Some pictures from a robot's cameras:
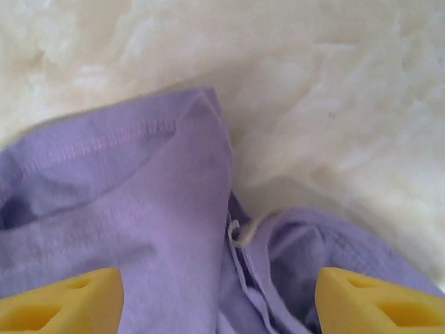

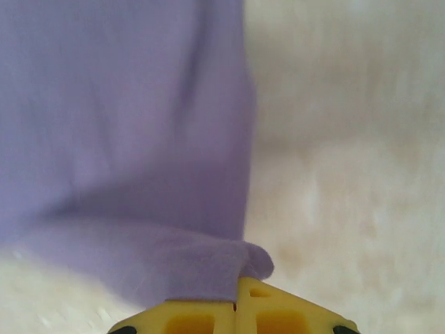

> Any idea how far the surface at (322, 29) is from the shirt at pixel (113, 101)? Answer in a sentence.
My estimate is 0.189 m.
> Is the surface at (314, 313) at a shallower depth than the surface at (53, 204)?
Yes.
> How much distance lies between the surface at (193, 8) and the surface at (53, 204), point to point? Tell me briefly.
approx 0.200 m
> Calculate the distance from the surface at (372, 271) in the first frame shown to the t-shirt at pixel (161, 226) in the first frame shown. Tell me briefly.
Roughly 0.104 m.
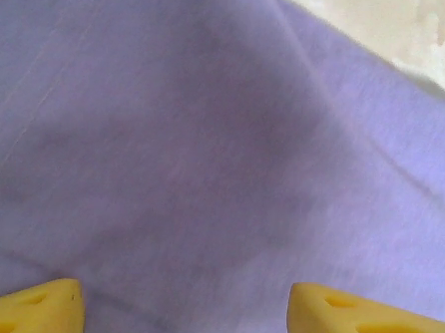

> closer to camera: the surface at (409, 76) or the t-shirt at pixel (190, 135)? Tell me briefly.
Going with the t-shirt at pixel (190, 135).
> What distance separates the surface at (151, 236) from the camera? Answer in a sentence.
I'd estimate 0.108 m.
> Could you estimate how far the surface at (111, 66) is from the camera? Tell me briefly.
0.104 m from the camera.
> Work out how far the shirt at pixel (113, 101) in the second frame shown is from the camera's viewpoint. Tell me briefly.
Approximately 0.267 m.
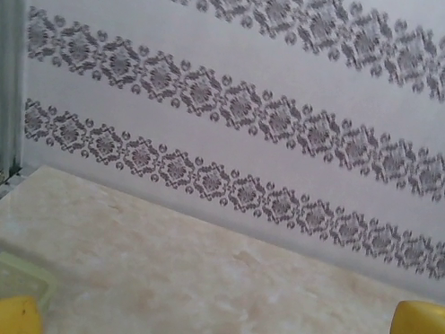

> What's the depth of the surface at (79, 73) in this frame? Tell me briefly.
Close to 0.511 m.
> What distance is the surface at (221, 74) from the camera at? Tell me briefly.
0.492 m.
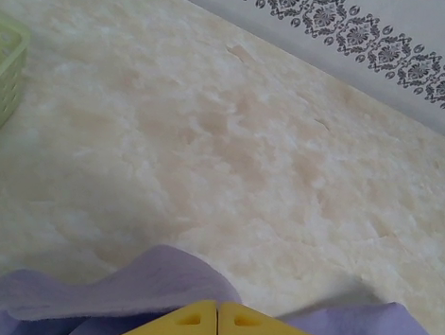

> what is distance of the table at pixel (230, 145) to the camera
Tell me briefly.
Estimated at 0.446 m.
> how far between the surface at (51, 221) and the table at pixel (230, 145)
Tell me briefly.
About 0.217 m.
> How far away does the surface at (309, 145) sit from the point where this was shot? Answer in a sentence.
The depth is 0.504 m.
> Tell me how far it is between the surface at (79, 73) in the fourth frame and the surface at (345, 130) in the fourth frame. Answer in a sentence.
My estimate is 0.390 m.
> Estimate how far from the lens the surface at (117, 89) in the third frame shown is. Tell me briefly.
0.105 m from the camera.
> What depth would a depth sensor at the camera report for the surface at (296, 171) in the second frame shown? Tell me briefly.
About 0.250 m.
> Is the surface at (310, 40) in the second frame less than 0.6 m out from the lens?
Yes.
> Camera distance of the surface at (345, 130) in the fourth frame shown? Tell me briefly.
Roughly 0.509 m.
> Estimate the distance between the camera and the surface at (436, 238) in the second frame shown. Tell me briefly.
About 0.238 m.
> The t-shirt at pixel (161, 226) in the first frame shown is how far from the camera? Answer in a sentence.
The camera is 0.153 m from the t-shirt at pixel (161, 226) in the first frame shown.
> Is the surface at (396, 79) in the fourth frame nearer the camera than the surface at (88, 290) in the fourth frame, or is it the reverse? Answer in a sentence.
The surface at (88, 290) in the fourth frame is the nearer one.
